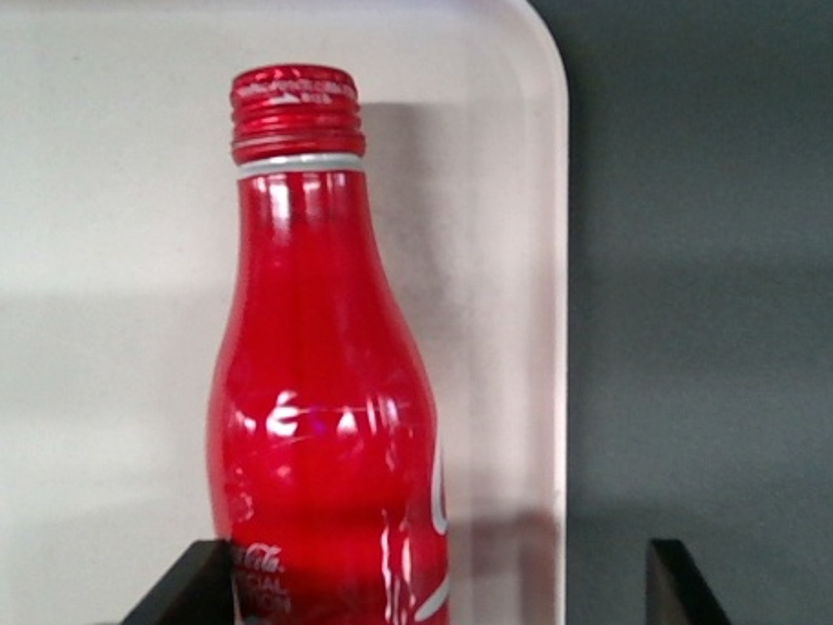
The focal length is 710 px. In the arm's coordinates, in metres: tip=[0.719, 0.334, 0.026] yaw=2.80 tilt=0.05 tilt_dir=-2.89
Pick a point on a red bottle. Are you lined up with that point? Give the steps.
Red bottle: pixel (327, 477)
Going straight down, the gripper lands at: (431, 553)
Offset right in the image ≈ -0.018 m
Offset up in the image ≈ 0.023 m
Image right, in the arm's axes = (cos(yaw), sin(yaw)) = (cos(2.80), sin(2.80)) = (-0.942, 0.335)
Image up, in the arm's axes = (-sin(yaw), cos(yaw)) = (-0.335, -0.942)
Move = offset right · image right + offset up · image up = -0.018 · (-0.942, 0.335) + 0.023 · (-0.335, -0.942) = (0.009, -0.028) m
Goal = tip + move = (0.719, 0.334) + (0.009, -0.028) = (0.728, 0.306) m
Distance to move = √(0.009² + (-0.028)²) = 0.029 m
Lined up (within 0.02 m)? 0.029 ≥ 0.02, so no
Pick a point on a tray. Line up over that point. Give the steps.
Tray: pixel (64, 147)
Going straight down, the gripper lands at: (431, 553)
Offset right in the image ≈ -0.092 m
Offset up in the image ≈ 0.095 m
Image right, in the arm's axes = (cos(yaw), sin(yaw)) = (cos(2.80), sin(2.80)) = (-0.942, 0.335)
Image up, in the arm's axes = (-sin(yaw), cos(yaw)) = (-0.335, -0.942)
Move = offset right · image right + offset up · image up = -0.092 · (-0.942, 0.335) + 0.095 · (-0.335, -0.942) = (0.055, -0.120) m
Goal = tip + move = (0.719, 0.334) + (0.055, -0.120) = (0.774, 0.214) m
Distance to move = √(0.055² + (-0.120)²) = 0.132 m
Lined up before the move (within 0.02 m)? 0.132 ≥ 0.02, so no
